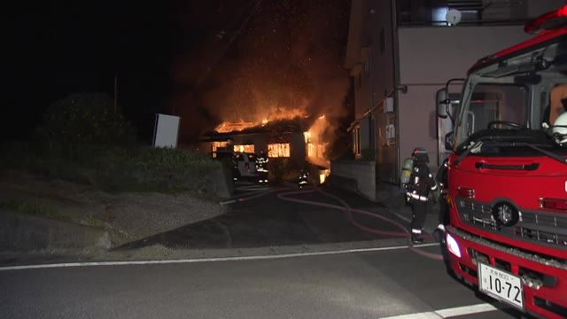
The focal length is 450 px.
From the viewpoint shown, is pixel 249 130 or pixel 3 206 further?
pixel 249 130

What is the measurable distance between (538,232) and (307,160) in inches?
1029

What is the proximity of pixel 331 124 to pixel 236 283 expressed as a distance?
25559 millimetres

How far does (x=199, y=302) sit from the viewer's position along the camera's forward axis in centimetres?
470

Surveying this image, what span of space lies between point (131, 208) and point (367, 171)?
7103mm

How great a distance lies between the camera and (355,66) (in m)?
21.7

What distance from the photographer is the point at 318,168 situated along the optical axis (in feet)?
83.0

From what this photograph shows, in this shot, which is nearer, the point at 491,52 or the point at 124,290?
the point at 124,290

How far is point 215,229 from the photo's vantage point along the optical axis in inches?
341

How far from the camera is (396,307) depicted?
14.8ft

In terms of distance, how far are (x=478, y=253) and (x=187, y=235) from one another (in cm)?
537

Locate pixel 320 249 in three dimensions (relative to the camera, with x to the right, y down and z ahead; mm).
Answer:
(611, 1495, 7438)

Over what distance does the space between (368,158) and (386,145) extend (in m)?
1.12

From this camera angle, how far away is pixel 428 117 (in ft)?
40.9

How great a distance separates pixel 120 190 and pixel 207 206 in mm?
2471

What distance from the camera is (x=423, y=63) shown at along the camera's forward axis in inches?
481

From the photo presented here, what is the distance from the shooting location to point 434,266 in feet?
20.1

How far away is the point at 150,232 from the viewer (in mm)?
8250

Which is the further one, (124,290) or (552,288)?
(124,290)

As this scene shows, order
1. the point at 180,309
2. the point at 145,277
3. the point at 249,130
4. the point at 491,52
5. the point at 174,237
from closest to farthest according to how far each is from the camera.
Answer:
the point at 180,309 → the point at 145,277 → the point at 174,237 → the point at 491,52 → the point at 249,130

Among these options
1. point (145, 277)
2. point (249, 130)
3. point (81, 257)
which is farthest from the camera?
point (249, 130)

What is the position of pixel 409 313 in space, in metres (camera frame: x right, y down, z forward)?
(1.23, 1.50, 4.37)

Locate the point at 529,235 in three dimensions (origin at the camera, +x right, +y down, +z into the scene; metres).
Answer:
(1.97, 0.61, 3.59)
